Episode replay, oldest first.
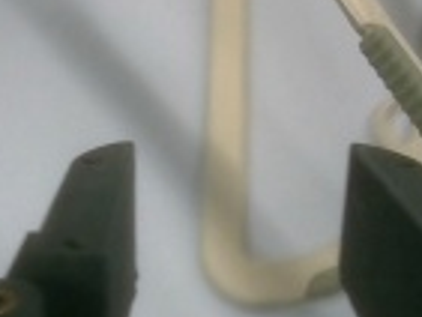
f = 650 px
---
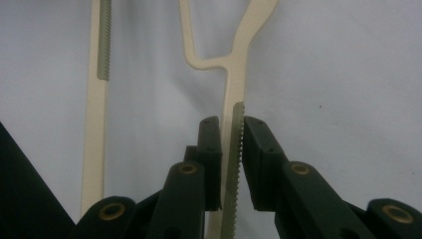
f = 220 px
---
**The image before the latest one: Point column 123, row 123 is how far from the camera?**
20.7 cm

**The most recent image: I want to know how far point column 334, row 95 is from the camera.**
15.3 cm

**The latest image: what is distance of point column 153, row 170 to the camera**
14.4 cm

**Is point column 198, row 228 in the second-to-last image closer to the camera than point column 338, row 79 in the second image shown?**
no

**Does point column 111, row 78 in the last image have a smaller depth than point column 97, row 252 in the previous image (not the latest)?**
no

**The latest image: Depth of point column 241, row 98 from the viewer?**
9.6 cm

